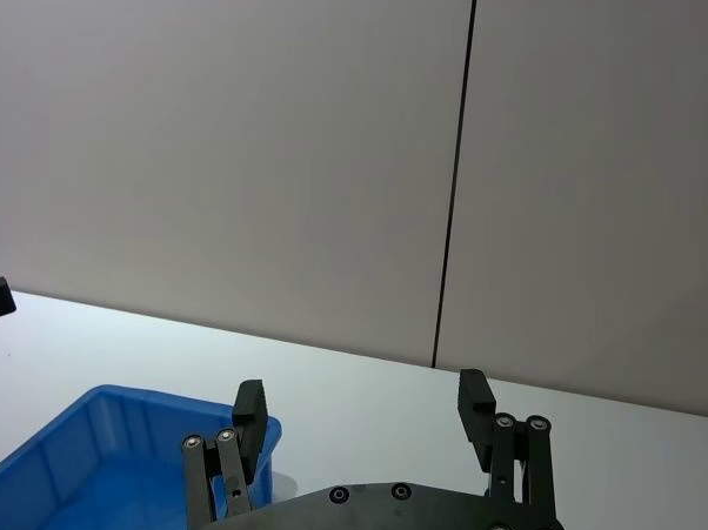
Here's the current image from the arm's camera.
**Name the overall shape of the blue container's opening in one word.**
Rectangular

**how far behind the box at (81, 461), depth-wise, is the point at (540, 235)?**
0.095 meters

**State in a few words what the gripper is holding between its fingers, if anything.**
Nothing, it's empty

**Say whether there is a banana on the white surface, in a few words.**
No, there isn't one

